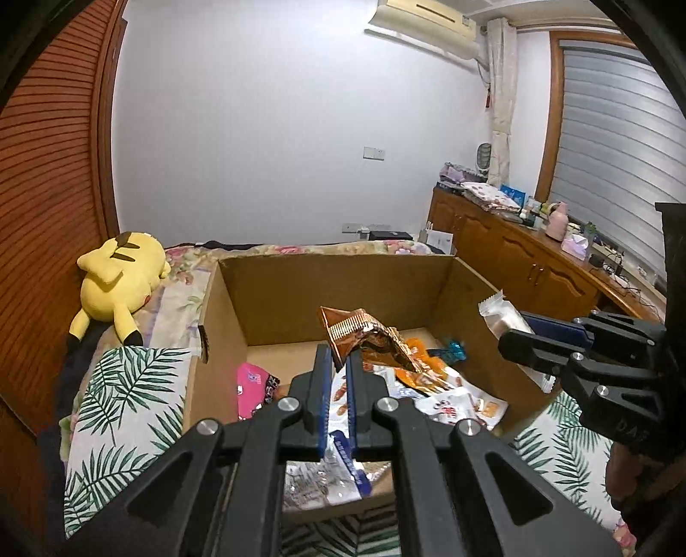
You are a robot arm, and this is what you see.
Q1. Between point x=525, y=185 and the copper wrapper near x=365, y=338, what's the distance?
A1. Approximately 83.6 inches.

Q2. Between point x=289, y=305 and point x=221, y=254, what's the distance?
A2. Approximately 35.2 inches.

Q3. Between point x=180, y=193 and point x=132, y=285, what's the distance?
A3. Approximately 48.4 inches.

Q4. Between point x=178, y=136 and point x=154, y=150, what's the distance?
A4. Approximately 8.0 inches.

